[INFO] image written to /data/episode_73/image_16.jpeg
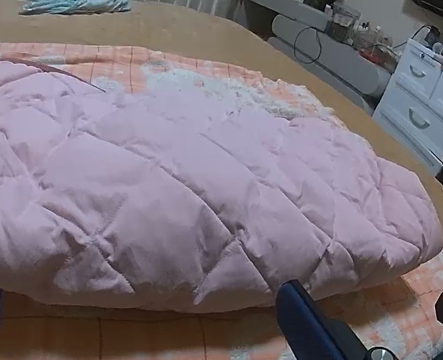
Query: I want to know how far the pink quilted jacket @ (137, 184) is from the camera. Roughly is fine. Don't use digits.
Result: Twenty-one centimetres
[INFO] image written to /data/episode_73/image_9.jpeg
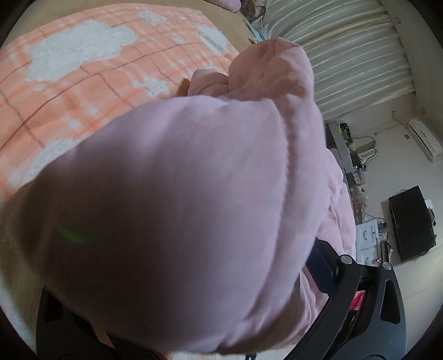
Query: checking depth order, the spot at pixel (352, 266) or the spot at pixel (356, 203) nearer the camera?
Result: The spot at pixel (352, 266)
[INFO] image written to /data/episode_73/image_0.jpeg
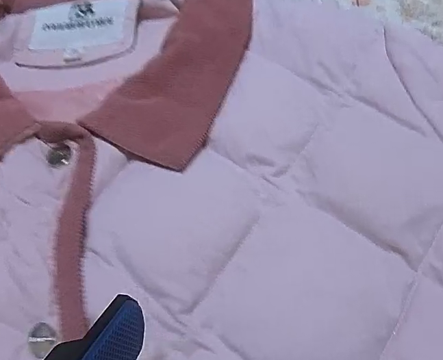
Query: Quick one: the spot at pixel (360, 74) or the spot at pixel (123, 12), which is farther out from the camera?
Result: The spot at pixel (123, 12)
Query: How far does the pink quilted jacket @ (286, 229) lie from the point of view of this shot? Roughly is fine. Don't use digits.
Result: Eighteen centimetres
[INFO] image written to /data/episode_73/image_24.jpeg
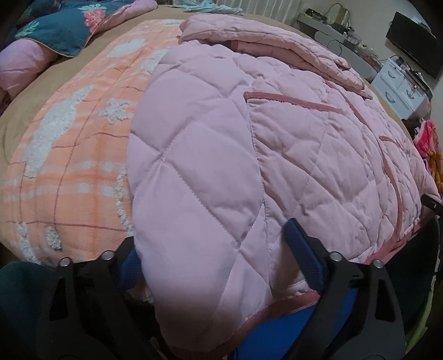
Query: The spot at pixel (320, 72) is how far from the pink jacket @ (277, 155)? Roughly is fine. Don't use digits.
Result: Thirty centimetres
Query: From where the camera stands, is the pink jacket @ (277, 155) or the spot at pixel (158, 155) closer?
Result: The spot at pixel (158, 155)
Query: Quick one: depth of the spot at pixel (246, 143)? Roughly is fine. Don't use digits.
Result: Eleven centimetres
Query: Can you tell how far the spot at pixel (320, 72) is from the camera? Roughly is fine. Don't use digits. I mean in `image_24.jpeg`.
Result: Twenty-six centimetres
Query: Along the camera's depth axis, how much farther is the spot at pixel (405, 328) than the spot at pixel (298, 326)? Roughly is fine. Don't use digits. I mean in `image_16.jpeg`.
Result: Twenty-four centimetres
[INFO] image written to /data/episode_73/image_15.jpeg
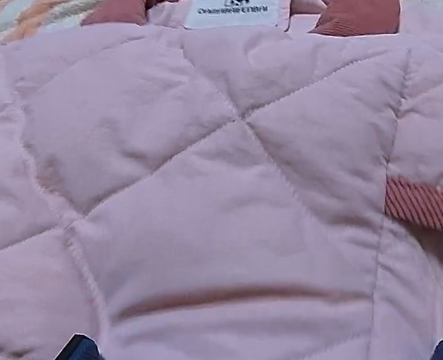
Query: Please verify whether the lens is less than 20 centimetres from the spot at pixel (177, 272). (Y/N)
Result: Y
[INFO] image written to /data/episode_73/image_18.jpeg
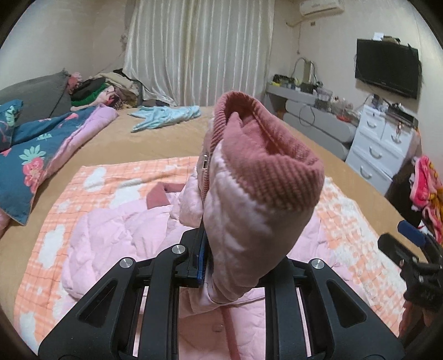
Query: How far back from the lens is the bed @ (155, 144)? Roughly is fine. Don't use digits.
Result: Seventy-three centimetres
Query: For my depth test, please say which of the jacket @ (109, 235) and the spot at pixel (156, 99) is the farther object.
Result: The spot at pixel (156, 99)
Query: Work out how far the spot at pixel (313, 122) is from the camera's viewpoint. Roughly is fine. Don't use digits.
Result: One hundred sixty-one centimetres
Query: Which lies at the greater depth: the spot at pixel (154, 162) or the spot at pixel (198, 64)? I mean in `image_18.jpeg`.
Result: The spot at pixel (198, 64)
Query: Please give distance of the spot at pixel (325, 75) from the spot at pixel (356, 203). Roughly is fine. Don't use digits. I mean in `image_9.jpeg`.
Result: One hundred eighty centimetres
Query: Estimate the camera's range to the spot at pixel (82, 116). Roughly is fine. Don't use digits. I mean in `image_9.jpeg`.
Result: Nine centimetres
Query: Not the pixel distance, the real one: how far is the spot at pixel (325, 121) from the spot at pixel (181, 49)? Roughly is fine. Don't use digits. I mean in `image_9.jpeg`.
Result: Two hundred eighty-four centimetres
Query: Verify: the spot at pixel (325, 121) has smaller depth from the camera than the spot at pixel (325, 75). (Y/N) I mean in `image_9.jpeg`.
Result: N
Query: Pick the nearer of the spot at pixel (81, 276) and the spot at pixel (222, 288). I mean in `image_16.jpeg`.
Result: The spot at pixel (81, 276)
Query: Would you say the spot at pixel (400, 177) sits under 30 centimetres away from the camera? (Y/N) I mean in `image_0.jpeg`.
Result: Y
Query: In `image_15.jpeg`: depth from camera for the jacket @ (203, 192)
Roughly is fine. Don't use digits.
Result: Twelve centimetres
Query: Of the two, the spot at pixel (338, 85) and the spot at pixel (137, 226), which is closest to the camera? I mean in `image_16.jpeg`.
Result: The spot at pixel (137, 226)
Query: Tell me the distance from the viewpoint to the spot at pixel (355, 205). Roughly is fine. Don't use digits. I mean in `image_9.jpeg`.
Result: One hundred thirty-nine centimetres
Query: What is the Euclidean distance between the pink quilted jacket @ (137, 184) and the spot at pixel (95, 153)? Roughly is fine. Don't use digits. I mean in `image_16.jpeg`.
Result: Four centimetres
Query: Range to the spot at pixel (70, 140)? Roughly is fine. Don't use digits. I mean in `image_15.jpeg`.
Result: Fourteen centimetres
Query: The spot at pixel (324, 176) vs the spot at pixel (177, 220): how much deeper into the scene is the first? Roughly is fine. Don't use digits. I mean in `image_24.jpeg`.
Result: Three centimetres
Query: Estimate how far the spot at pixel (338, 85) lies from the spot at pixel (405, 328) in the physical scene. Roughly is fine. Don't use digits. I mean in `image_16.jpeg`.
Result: One hundred seventy-six centimetres
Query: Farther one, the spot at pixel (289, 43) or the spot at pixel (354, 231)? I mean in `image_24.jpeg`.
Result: The spot at pixel (289, 43)
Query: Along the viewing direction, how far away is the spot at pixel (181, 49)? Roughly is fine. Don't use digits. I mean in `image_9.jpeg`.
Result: Twenty centimetres
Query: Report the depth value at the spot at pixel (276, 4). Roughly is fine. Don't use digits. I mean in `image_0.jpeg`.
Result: Twenty-seven centimetres
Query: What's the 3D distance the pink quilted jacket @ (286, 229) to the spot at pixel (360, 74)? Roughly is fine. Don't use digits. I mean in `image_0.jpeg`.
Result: Eleven centimetres
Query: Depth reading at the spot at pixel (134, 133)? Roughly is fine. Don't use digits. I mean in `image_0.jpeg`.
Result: Twenty-one centimetres
